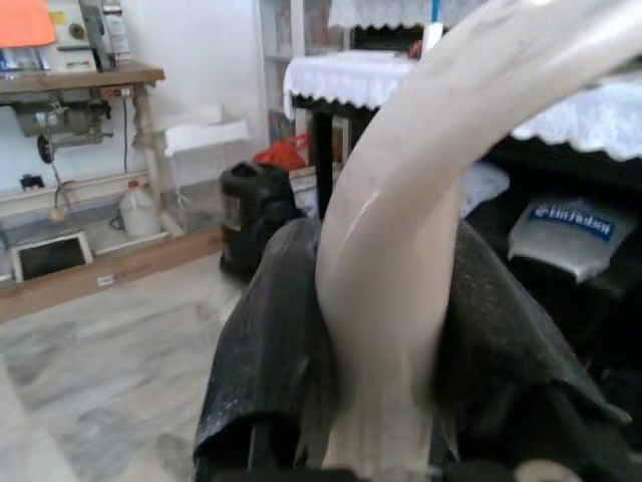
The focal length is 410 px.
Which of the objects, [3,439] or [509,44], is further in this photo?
[3,439]

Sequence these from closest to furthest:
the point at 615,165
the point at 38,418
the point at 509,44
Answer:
the point at 509,44, the point at 615,165, the point at 38,418

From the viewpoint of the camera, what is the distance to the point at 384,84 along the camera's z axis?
3.394 feet

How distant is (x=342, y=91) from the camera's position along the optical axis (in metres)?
1.152

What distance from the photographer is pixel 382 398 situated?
69 millimetres

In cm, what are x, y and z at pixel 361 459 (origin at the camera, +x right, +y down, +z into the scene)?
(0.8, 4.3, 7.8)

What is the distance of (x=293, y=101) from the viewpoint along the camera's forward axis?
4.370ft

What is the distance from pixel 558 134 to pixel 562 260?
0.796ft

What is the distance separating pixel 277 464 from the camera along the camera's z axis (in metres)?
0.071

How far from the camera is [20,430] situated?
3.144ft

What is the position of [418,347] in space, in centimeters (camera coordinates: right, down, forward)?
(1.5, 1.8, 6.4)

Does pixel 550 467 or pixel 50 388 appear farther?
pixel 50 388

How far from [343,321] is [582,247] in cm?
87.7

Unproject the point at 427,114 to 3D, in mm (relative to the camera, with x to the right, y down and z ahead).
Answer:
(20, -23, 78)

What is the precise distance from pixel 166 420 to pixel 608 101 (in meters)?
1.138

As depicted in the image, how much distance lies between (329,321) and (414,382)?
1.8 centimetres

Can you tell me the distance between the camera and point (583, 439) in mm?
69

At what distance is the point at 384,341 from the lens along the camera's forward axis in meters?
0.062

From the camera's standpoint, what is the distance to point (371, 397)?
0.069 meters

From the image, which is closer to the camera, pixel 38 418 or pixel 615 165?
pixel 615 165

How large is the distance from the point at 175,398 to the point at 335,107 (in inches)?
35.77

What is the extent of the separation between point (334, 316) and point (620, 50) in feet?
0.208

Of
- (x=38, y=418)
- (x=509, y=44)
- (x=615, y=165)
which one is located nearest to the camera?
(x=509, y=44)
